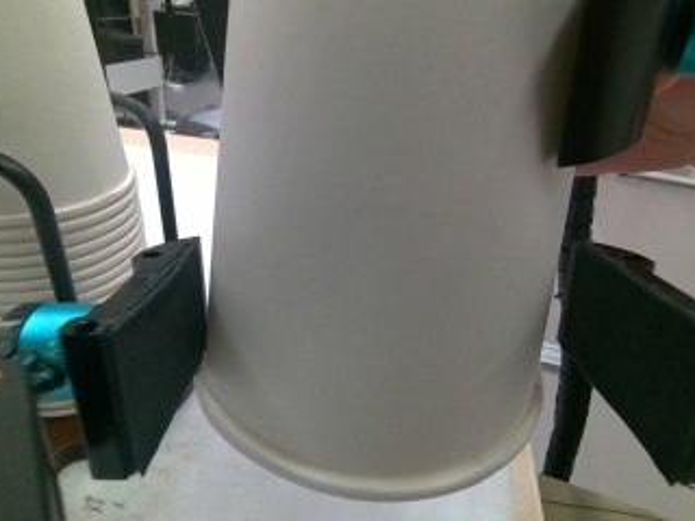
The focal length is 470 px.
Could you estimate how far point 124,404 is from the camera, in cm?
6.7 cm or so.
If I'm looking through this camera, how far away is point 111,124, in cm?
I'd say 17.7 cm.
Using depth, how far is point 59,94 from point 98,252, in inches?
approx 2.2 in
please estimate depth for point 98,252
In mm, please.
Close to 174 mm.
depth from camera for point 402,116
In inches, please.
It's about 2.4 in away.
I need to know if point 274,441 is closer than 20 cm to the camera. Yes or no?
yes
